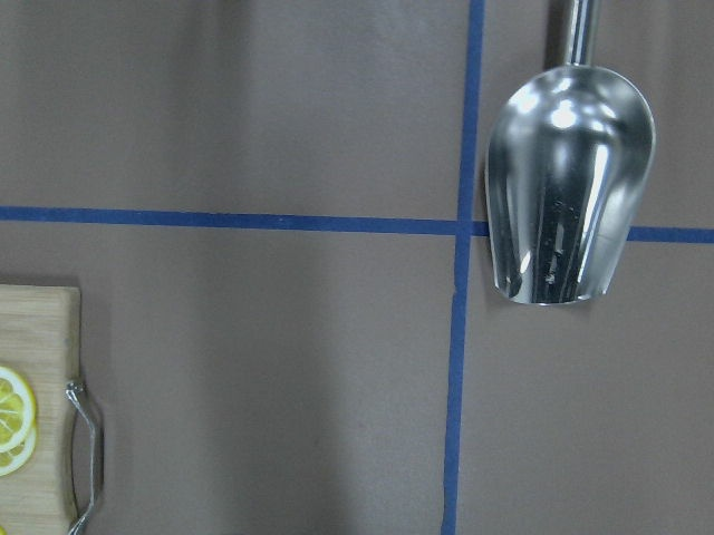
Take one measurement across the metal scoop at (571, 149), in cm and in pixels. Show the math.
Real size ≈ 15.6 cm
Edges: (518, 303), (601, 67)
Apparent size = √((601 - 518)² + (303 - 67)²) = 250 px
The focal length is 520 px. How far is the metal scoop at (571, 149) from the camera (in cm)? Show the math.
Distance from the camera = focal length · real size / apparent size = 520 · 15.6 / 250 = 32.4 cm
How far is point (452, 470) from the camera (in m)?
0.357
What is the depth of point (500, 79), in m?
0.344
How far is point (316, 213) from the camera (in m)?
0.354
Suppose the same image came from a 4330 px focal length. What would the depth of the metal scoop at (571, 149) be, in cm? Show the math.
Distance from the camera = focal length · real size / apparent size = 4330 · 15.6 / 250 = 270.2 cm
